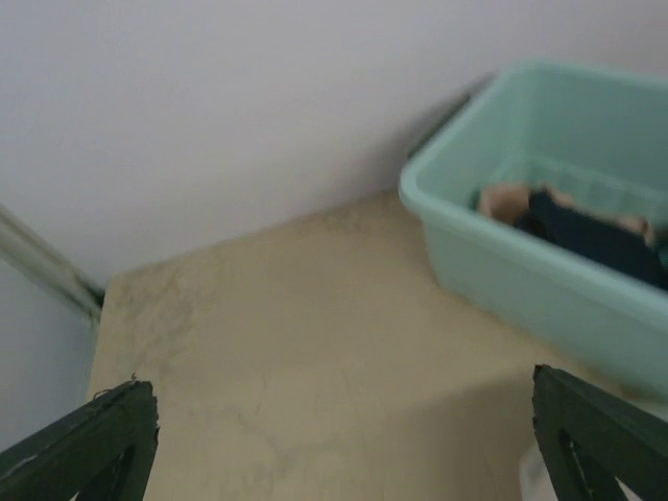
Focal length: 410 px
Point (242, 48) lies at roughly 34.9 cm from the camera.
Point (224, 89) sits 37.4 cm from the camera.
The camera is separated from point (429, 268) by 43.5 cm.
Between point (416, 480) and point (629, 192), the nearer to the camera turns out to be point (416, 480).
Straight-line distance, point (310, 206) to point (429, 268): 17.0 cm.
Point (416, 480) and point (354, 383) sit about 9.4 cm from each other.
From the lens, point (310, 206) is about 51.2 cm away.
